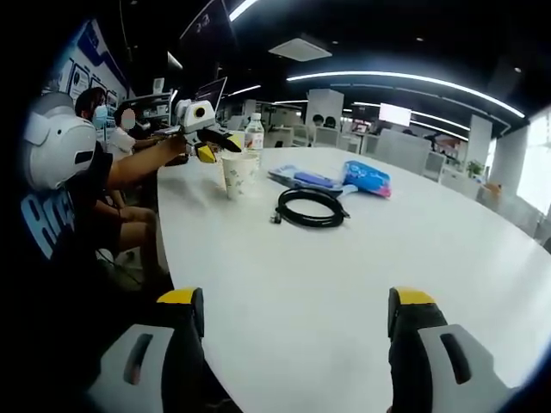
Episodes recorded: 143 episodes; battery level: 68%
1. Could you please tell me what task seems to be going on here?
Someone seems to be using a hand-held gripper to handle items on a white table.
2. Which one is closer up, the packet seen at column 306, row 179 or the table seen at column 344, row 284?
table
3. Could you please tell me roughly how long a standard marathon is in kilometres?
About 42 kilometres
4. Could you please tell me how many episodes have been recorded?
143 episodes have been recorded.
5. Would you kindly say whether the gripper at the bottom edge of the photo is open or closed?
It is open.
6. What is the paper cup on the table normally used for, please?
It is normally used for holding drinks.
